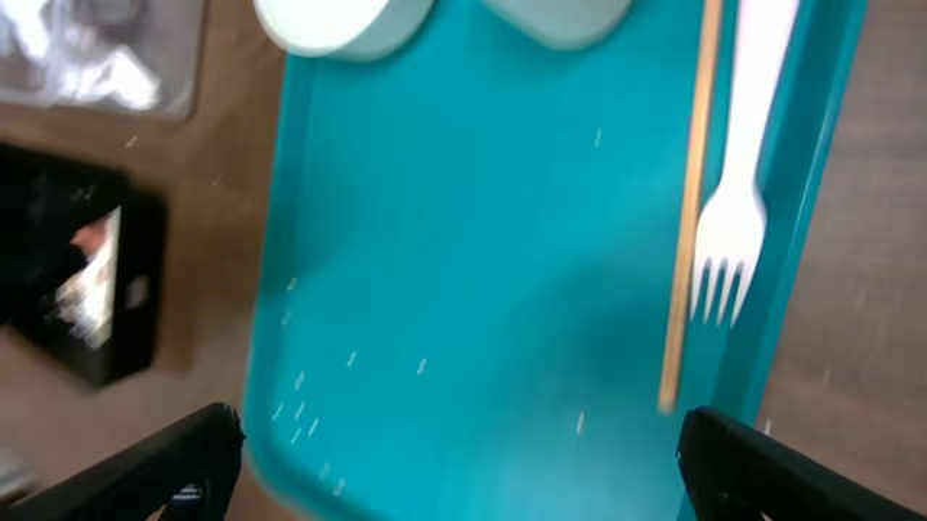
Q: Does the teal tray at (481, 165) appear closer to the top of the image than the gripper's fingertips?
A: Yes.
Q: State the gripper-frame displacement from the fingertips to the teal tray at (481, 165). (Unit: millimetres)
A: Right: 11 millimeters, then up: 10 millimeters, then forward: 186 millimeters.
